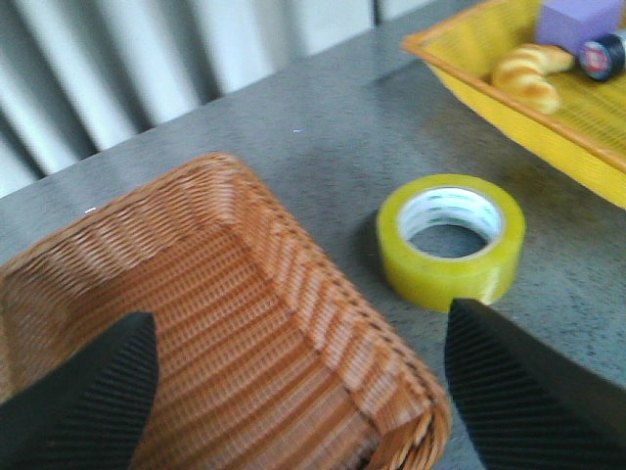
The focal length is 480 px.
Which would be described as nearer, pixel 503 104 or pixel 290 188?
pixel 503 104

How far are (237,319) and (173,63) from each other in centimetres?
38.1

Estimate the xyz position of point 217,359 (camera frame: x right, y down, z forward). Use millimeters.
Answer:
(-76, 116, 382)

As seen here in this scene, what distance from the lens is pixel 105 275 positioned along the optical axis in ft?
1.51

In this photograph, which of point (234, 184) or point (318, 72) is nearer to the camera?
point (234, 184)

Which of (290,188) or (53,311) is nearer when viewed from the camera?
(53,311)

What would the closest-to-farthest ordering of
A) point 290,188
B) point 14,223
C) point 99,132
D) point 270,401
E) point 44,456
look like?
1. point 44,456
2. point 270,401
3. point 290,188
4. point 14,223
5. point 99,132

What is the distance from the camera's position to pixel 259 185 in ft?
1.43

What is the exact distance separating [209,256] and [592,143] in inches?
13.43

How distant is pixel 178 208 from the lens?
1.559 feet

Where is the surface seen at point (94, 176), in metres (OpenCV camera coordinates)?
(-0.280, -0.046, 0.616)

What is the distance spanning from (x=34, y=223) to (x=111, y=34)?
244mm

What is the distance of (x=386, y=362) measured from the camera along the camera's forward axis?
0.31 metres

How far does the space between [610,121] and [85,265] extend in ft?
1.74

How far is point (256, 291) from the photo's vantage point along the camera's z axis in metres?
0.42

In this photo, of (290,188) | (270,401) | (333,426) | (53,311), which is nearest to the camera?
(333,426)

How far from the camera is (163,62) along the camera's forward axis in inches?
24.42

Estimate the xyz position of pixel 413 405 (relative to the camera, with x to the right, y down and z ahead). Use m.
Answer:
(0.059, 0.113, 0.284)

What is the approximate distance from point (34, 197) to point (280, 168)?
1.051 feet

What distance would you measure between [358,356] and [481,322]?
0.840 feet

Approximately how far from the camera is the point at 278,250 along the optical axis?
407 mm

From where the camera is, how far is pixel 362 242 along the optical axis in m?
0.45

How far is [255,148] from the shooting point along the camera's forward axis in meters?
0.59
